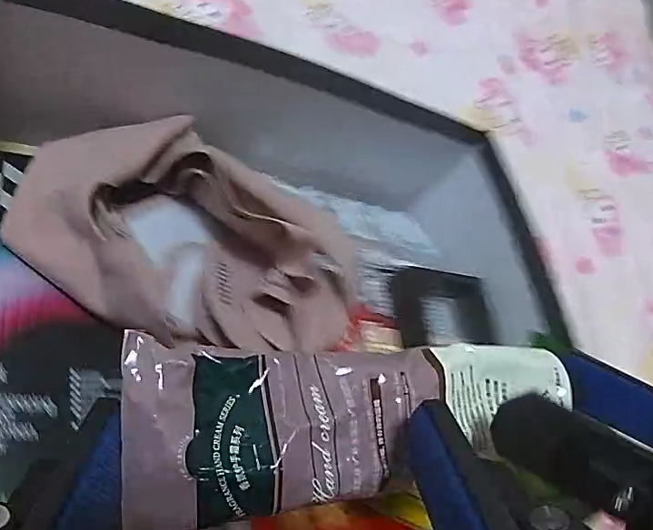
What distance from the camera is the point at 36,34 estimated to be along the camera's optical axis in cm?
20.3

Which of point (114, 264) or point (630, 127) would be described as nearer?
point (114, 264)

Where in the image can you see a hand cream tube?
[271, 437]

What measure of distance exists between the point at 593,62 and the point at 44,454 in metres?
0.785

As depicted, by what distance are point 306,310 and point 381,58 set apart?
0.362 metres

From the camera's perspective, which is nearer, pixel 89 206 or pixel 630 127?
pixel 89 206

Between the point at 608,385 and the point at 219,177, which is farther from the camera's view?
the point at 219,177

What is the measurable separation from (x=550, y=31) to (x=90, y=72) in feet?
2.084

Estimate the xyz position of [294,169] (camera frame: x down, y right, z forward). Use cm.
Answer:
(-5.6, -1.8, 32.4)

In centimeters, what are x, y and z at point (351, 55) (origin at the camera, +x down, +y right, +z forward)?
(-19.2, 2.6, 49.1)

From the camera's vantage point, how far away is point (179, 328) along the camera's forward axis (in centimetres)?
20.7

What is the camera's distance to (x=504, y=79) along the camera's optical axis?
58.4 cm

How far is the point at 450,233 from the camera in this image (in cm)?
36.3

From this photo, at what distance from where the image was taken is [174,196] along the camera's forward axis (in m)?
0.245

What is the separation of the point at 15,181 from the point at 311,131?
0.524ft

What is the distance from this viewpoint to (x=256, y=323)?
223 mm

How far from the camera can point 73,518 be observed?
0.250ft

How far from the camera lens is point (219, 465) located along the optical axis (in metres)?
0.111
